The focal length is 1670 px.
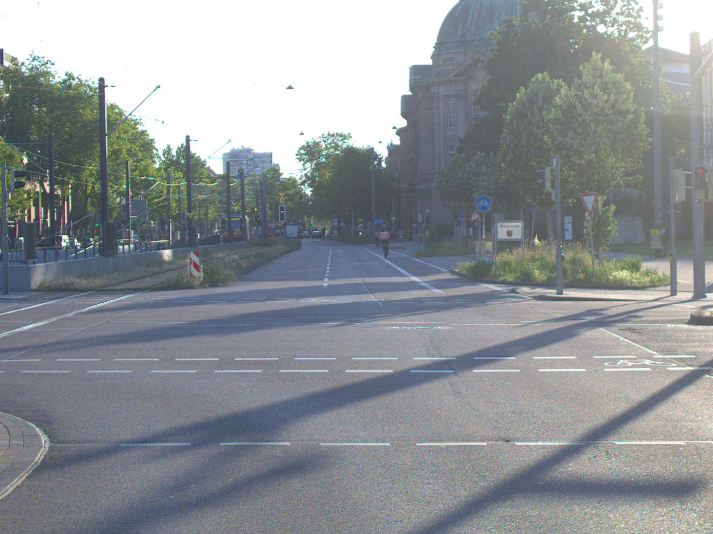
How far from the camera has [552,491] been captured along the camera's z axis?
9809 millimetres

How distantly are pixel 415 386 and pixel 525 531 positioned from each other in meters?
8.01

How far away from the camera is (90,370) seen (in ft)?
60.7

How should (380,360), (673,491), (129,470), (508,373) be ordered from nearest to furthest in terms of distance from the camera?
(673,491) → (129,470) → (508,373) → (380,360)

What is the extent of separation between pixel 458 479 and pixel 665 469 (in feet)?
4.68

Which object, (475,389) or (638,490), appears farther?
(475,389)

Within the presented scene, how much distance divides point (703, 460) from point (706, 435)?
1.41m

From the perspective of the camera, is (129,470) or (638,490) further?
(129,470)

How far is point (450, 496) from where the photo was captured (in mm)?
9794

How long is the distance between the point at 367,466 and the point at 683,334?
1396cm

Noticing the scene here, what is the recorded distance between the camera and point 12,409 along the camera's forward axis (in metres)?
14.6

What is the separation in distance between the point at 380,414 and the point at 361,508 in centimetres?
474

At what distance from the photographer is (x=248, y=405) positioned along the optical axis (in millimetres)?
14754

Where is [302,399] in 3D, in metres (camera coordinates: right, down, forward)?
(-0.49, 1.21, 15.29)

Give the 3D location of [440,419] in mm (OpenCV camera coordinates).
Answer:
(693, 1247, 13762)

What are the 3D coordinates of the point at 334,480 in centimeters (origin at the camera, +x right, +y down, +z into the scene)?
(-14, 131, 1032)

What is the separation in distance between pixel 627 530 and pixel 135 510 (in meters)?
2.72

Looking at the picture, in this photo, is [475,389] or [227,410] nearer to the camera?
[227,410]

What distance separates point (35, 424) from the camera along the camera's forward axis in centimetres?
1306

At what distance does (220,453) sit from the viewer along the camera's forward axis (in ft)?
37.8

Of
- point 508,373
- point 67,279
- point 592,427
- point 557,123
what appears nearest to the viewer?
point 592,427

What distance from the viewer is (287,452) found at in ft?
37.8

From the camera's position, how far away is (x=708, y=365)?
18.7 metres
